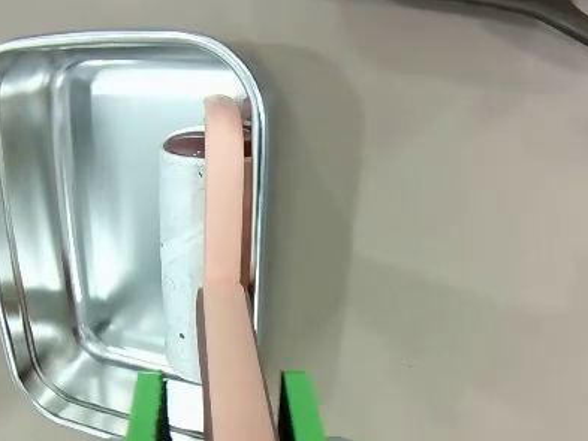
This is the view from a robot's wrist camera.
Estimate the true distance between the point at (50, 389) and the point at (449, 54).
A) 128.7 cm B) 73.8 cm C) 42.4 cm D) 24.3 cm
D)
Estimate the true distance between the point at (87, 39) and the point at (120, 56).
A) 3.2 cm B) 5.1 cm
B)
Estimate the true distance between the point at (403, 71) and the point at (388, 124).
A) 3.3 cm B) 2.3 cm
B)
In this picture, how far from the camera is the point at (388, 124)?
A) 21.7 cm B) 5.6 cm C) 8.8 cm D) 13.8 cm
A)
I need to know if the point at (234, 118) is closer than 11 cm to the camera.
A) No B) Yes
A)
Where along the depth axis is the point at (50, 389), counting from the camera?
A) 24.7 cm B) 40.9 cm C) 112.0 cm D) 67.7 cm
A)
